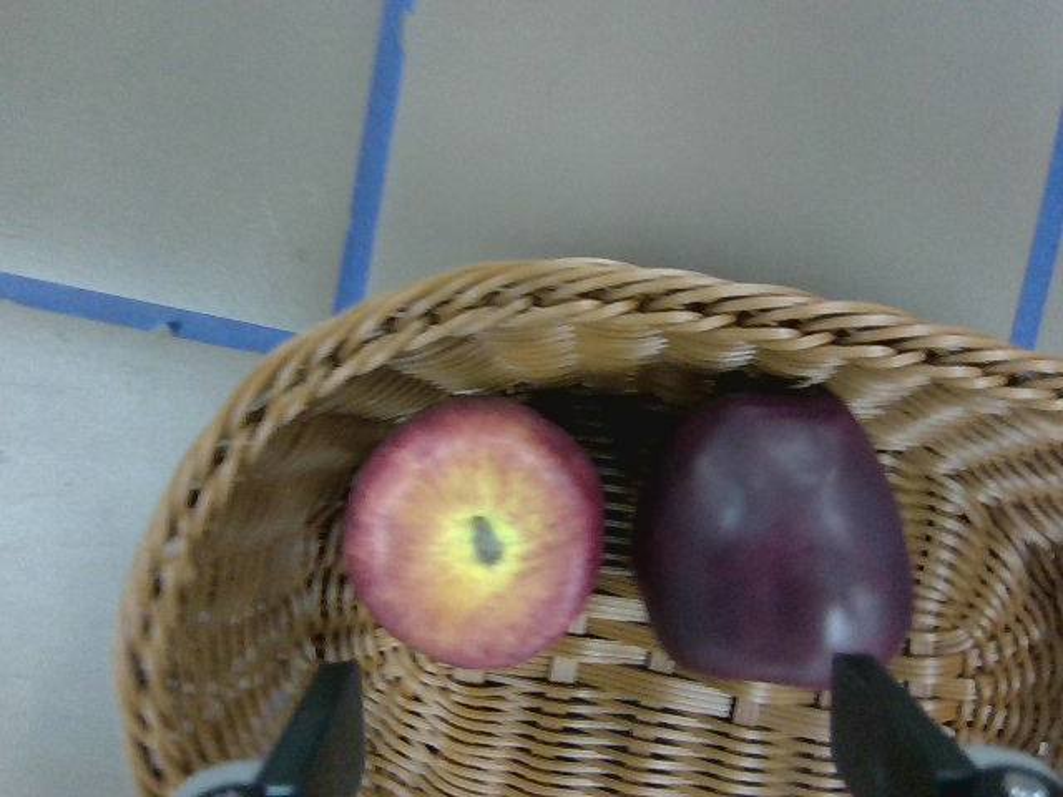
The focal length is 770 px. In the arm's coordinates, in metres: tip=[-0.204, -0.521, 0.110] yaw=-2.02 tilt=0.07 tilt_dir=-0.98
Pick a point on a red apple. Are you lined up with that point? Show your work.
Red apple: at (477, 505)
Spot straight below the gripper: (575, 612)
Offset right in the image: about -0.025 m
Offset up in the image: about 0.030 m
Image right, in the arm's axes = (cos(yaw), sin(yaw)) = (cos(-2.02), sin(-2.02)) = (-0.434, -0.901)
Image up, in the arm's axes = (-sin(yaw), cos(yaw)) = (0.901, -0.434)
Move = offset right * image right + offset up * image up = -0.025 * (-0.434, -0.901) + 0.030 * (0.901, -0.434) = (0.038, 0.010) m
Target = tip + move = (-0.204, -0.521) + (0.038, 0.010) = (-0.166, -0.511) m
Length of the move = sqrt(0.038^2 + 0.010^2) = 0.039 m
Lined up (within 0.02 m)? 0.039 >= 0.02, so no
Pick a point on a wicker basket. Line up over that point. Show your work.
Wicker basket: at (238, 601)
Spot straight below the gripper: (575, 612)
Offset right in the image: about -0.099 m
Offset up in the image: about -0.002 m
Image right, in the arm's axes = (cos(yaw), sin(yaw)) = (cos(-2.02), sin(-2.02)) = (-0.434, -0.901)
Image up, in the arm's axes = (-sin(yaw), cos(yaw)) = (0.901, -0.434)
Move = offset right * image right + offset up * image up = -0.099 * (-0.434, -0.901) + (-0.002) * (0.901, -0.434) = (0.041, 0.090) m
Target = tip + move = (-0.204, -0.521) + (0.041, 0.090) = (-0.163, -0.431) m
Length of the move = sqrt(0.041^2 + 0.090^2) = 0.099 m
Lined up before moving (within 0.02 m)? 0.099 >= 0.02, so no
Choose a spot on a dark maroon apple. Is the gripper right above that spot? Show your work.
Dark maroon apple: at (773, 557)
Spot straight below the gripper: (575, 612)
Offset right in the image: about 0.049 m
Offset up in the image: about 0.016 m
Image right, in the arm's axes = (cos(yaw), sin(yaw)) = (cos(-2.02), sin(-2.02)) = (-0.434, -0.901)
Image up, in the arm's axes = (-sin(yaw), cos(yaw)) = (0.901, -0.434)
Move = offset right * image right + offset up * image up = 0.049 * (-0.434, -0.901) + 0.016 * (0.901, -0.434) = (-0.007, -0.051) m
Target = tip + move = (-0.204, -0.521) + (-0.007, -0.051) = (-0.211, -0.572) m
Length of the move = sqrt((-0.007)^2 + (-0.051)^2) = 0.051 m
Lined up (within 0.02 m)? 0.051 >= 0.02, so no
